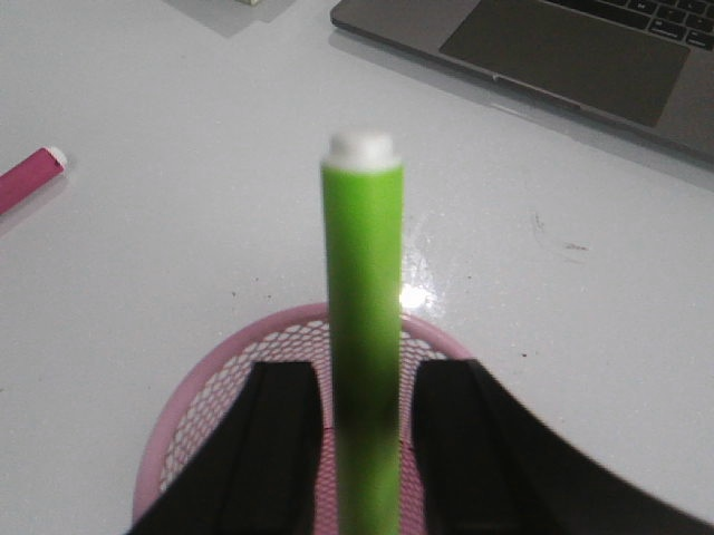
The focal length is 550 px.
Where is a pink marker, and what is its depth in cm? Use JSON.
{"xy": [46, 162], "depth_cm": 29.8}
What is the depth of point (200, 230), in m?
0.288
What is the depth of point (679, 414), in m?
0.229
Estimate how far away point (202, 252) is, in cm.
28.0
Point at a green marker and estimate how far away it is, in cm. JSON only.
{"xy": [363, 173], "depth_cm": 8.6}
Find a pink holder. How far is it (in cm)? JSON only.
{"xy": [296, 333], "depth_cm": 19.3}
